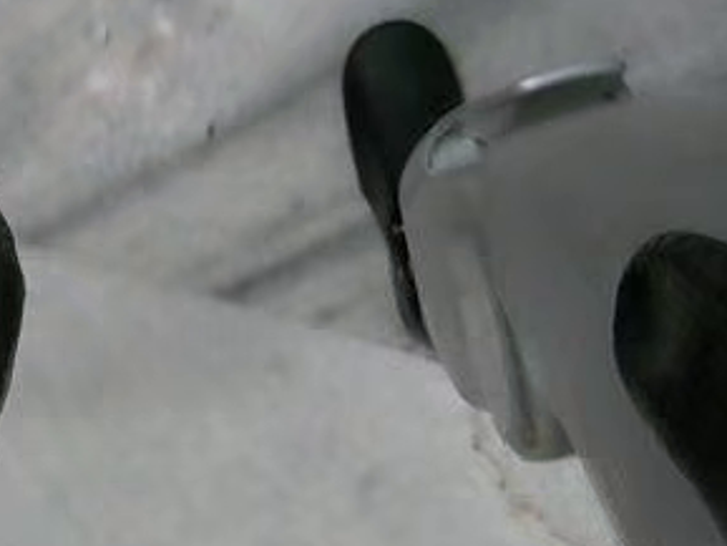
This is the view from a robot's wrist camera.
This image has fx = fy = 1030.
distance from camera to the surface at [23, 89]: 60.0 centimeters
dist the surface at [23, 89] to the surface at [675, 454]: 56.9 centimeters
range delta the surface at [101, 157] minus the surface at [675, 454]: 50.9 centimeters
the surface at [640, 391] distance to camera: 10.7 centimeters
viewer distance to the surface at [544, 517]: 64.1 centimeters
the surface at [174, 411] camera range: 63.0 centimeters
the surface at [101, 157] distance from the surface at [640, 391]: 54.1 centimeters
camera range to the surface at [96, 456]: 63.4 centimeters
